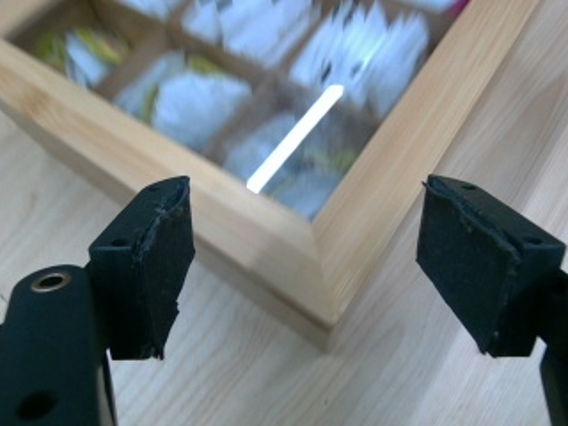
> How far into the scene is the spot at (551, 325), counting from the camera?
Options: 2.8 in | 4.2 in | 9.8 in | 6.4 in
2.8 in
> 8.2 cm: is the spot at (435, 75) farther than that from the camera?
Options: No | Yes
Yes
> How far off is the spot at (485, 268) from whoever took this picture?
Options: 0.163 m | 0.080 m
0.080 m
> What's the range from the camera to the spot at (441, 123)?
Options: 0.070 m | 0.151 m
0.151 m
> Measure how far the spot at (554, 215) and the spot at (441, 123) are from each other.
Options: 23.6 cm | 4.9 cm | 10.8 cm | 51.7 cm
10.8 cm
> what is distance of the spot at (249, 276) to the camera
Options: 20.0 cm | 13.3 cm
13.3 cm
